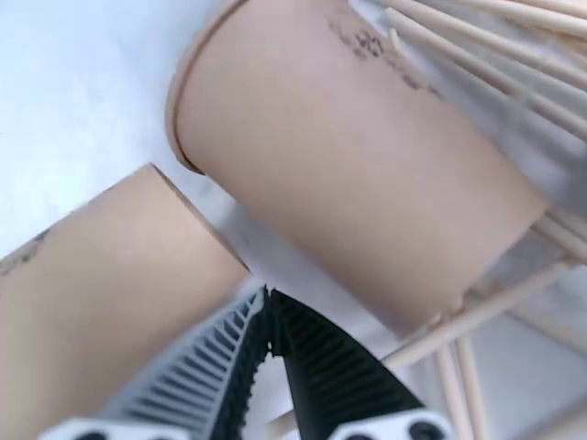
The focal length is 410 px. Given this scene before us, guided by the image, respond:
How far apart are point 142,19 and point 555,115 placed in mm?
177

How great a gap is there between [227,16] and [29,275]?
0.083 m

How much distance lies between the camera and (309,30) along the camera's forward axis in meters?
0.097

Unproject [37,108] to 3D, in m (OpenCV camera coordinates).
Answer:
(-0.121, -0.053, 0.197)

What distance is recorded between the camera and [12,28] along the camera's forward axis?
0.710 ft

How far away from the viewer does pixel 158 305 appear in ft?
0.364

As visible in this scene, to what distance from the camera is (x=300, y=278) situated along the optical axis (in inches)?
5.86

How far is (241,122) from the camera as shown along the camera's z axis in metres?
0.099

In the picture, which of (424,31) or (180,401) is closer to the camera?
(180,401)

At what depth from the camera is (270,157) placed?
98mm

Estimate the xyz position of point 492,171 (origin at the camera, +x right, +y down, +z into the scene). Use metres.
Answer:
(0.043, -0.011, 0.090)

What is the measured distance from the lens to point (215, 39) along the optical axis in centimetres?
9.8

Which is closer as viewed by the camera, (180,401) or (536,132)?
(180,401)

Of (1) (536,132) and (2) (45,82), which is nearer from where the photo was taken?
(1) (536,132)

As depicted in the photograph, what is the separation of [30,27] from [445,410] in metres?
0.256

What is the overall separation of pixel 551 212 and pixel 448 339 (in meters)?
0.053

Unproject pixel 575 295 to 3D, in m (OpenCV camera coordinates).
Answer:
(0.087, 0.023, 0.129)

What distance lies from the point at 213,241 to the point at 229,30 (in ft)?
0.176

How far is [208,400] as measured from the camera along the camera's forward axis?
0.273ft

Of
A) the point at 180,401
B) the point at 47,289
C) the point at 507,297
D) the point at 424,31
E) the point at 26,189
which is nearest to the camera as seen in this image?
the point at 180,401

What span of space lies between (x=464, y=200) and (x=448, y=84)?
82 mm

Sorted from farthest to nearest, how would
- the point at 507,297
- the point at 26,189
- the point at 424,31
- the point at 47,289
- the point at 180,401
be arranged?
the point at 26,189, the point at 424,31, the point at 507,297, the point at 47,289, the point at 180,401

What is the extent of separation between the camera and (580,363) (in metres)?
0.125
